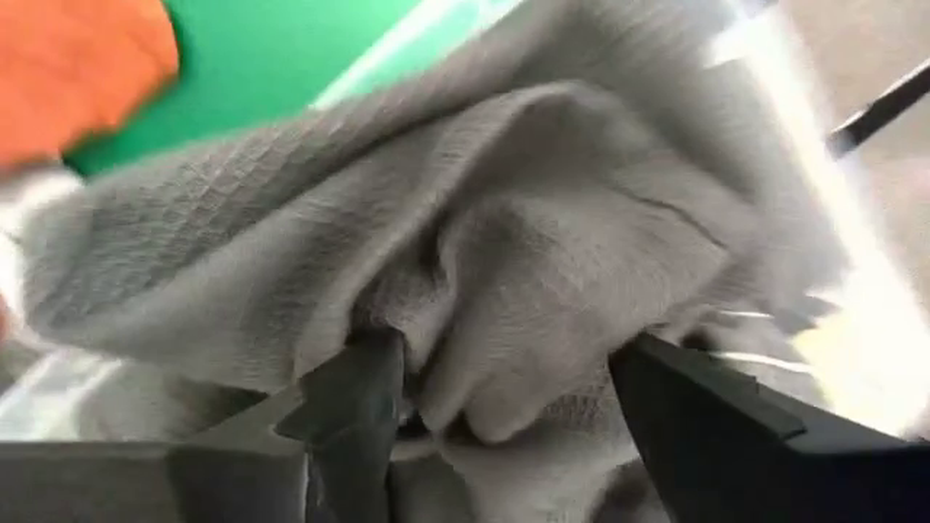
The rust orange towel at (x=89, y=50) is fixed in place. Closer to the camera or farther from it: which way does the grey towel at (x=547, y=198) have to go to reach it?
farther
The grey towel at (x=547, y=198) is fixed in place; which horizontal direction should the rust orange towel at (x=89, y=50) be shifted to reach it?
right
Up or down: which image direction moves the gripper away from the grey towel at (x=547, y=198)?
down
